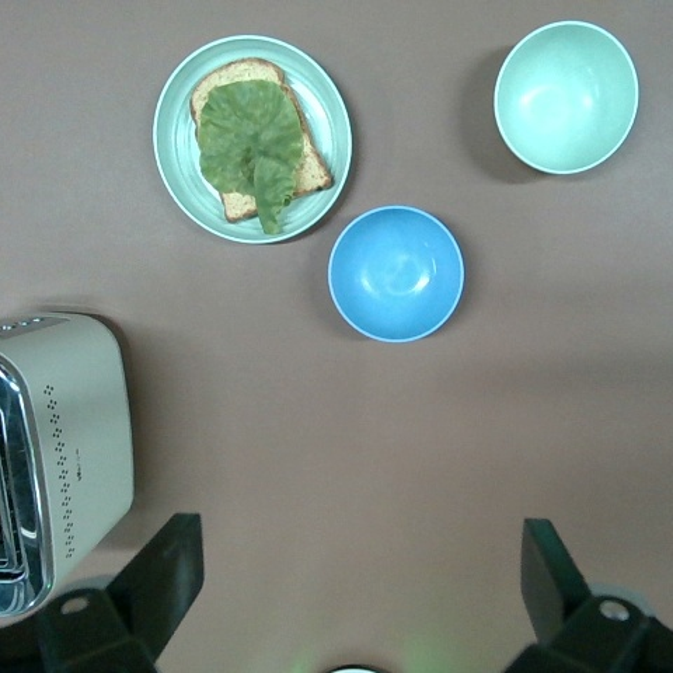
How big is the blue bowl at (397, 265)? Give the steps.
Physical size ≈ 13.5 cm
Opposite edges: (396, 206), (396, 341)
Apparent size = 341 - 206 = 135 px
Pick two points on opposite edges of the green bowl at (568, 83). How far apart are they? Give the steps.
Physical size ≈ 13.3 cm
Opposite edges: (494, 97), (637, 97)
Apparent size = 637 - 494 = 143 px
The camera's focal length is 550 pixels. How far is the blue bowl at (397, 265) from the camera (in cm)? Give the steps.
Depth = focal length · physical size / apparent size = 550 · 13.5 / 135 = 55.0 cm
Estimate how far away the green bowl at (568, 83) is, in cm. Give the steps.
Depth = focal length · physical size / apparent size = 550 · 13.3 / 143 = 51.2 cm
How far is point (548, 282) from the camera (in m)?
0.593
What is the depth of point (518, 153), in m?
0.515
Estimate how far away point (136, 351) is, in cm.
61.0
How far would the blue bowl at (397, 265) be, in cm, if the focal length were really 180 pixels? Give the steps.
Depth = focal length · physical size / apparent size = 180 · 13.5 / 135 = 18.0 cm
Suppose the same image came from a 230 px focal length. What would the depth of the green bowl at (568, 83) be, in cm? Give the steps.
Depth = focal length · physical size / apparent size = 230 · 13.3 / 143 = 21.4 cm
